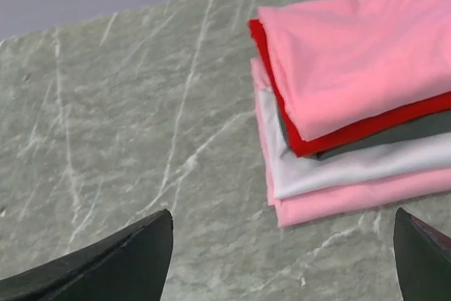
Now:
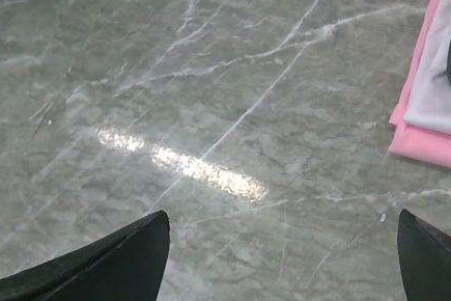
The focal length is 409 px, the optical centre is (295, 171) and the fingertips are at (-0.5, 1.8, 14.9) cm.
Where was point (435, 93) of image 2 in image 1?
[288, 166]
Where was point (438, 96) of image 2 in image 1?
[291, 167]
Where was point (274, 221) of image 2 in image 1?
out of view
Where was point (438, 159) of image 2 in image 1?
[319, 212]
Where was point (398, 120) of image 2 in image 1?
[273, 200]
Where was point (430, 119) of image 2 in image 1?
[295, 187]
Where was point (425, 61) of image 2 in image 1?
[271, 147]
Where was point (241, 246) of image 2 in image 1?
out of view
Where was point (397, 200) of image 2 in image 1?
[307, 261]
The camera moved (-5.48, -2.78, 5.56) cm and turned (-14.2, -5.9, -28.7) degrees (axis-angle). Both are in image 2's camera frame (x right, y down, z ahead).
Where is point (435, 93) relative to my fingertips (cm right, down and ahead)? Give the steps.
Same point in image 1: (288, 166)
Lens distortion: small
Corrected for the turn = (288, 166) rotated by (14.2, 5.9, 28.7) degrees = (358, 74)
Parallax in x = 358 − 435 = -77 px
Pixels from centre = 358 − 295 = 63 px
Depth = (focal length × move right − pixels from centre × move ahead) / parallax = (409 × (-5.48) − 63 × 5.56) / (-77) = (-2241.32 − 350.28) / (-77) = -2591.6 / (-77) = 33.7 cm
Right of the camera = (x − centre x) × depth / focal length = (435 − 295) × 33.7 / 409 = 11.5 cm
Down from the camera = (y − centre y) × depth / focal length = (93 − 171) × 33.7 / 409 = -6.4 cm
Offset = (right, down, depth) − fingertips = (11.5, -6.4, 33.7) − (-0.5, 1.8, 14.9) = (12.0, -8.2, 18.8) cm
Is that point where the fingertips would close? no
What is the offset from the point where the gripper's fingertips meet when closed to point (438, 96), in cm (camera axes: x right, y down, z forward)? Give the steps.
Same point in image 1: (291, 167)
Lens distortion: small
Corrected for the turn = (291, 167) rotated by (14.2, 5.9, 28.7) degrees = (360, 76)
Parallax in x = 360 − 438 = -78 px
Pixels from centre = 360 − 295 = 65 px
Depth = (focal length × move right − pixels from centre × move ahead) / parallax = (409 × (-5.48) − 65 × 5.56) / (-78) = (-2241.32 − 361.4) / (-78) = -2602.72 / (-78) = 33.4 cm
Right of the camera = (x − centre x) × depth / focal length = (438 − 295) × 33.4 / 409 = 11.7 cm
Down from the camera = (y − centre y) × depth / focal length = (96 − 171) × 33.4 / 409 = -6.1 cm
Offset = (right, down, depth) − fingertips = (11.7, -6.1, 33.4) − (-0.5, 1.8, 14.9) = (12.2, -7.9, 18.5) cm
Is that point where the fingertips would close? no
